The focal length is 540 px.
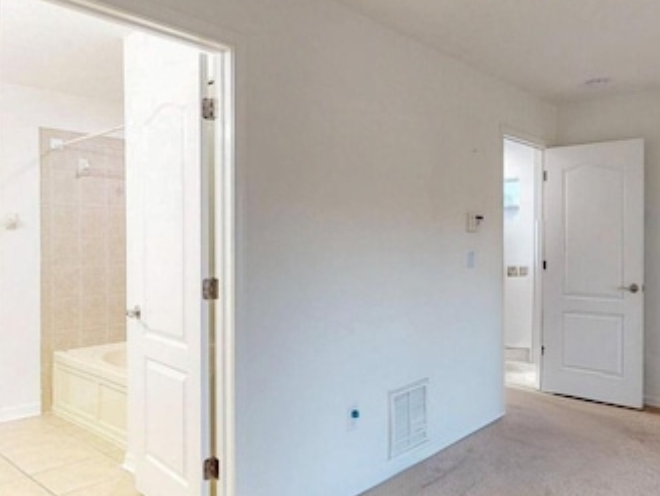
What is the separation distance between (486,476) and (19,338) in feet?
11.9

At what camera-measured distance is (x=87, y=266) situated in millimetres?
4823

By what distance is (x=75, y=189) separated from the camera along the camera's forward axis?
4756 millimetres

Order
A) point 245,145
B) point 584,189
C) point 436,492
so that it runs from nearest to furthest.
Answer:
1. point 245,145
2. point 436,492
3. point 584,189

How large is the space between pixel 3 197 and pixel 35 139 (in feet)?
1.64

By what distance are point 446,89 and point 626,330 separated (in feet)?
7.72

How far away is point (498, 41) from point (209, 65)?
5.53 feet

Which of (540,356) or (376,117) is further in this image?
(540,356)

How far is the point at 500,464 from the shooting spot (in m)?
3.07

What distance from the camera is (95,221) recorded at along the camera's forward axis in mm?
4853

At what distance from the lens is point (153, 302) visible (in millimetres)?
2766

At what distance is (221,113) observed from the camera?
2303 mm

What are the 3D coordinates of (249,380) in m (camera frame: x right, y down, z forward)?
(-0.31, 0.55, 2.35)

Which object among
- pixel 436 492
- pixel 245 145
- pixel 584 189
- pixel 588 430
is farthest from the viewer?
pixel 584 189

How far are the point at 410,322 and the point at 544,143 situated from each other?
2218mm

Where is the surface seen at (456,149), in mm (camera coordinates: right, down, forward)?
(830, -632, 3387)

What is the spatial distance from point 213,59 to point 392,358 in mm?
1740

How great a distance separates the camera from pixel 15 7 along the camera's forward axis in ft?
9.69

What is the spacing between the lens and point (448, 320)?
3343 mm

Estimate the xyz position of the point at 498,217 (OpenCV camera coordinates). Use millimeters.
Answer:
(1228, -217, 3752)

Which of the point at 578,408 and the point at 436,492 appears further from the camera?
the point at 578,408

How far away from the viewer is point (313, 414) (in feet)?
8.53

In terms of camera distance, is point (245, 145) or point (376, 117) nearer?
point (245, 145)
